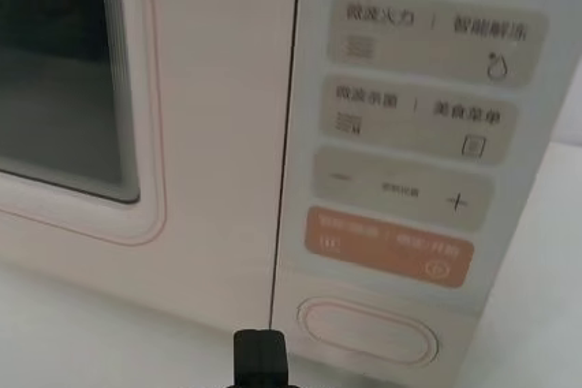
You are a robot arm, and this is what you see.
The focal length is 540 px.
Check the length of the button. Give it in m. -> approx. 0.057 m
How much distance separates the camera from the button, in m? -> approx. 0.223 m
